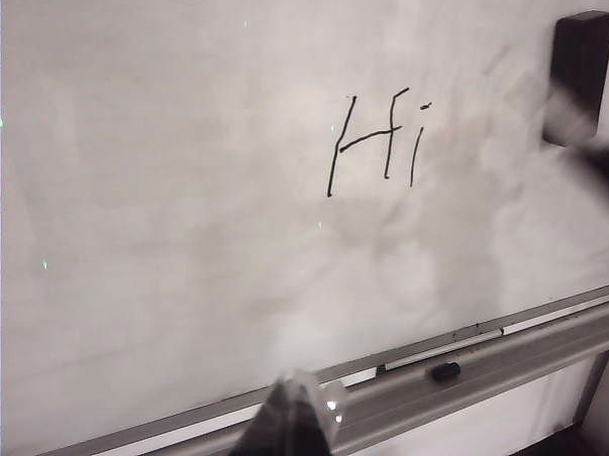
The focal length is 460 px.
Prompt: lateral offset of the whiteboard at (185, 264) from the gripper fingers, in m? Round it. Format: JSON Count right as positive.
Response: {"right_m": -0.10}

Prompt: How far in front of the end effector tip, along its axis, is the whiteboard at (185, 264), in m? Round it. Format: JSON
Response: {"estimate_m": 0.15}

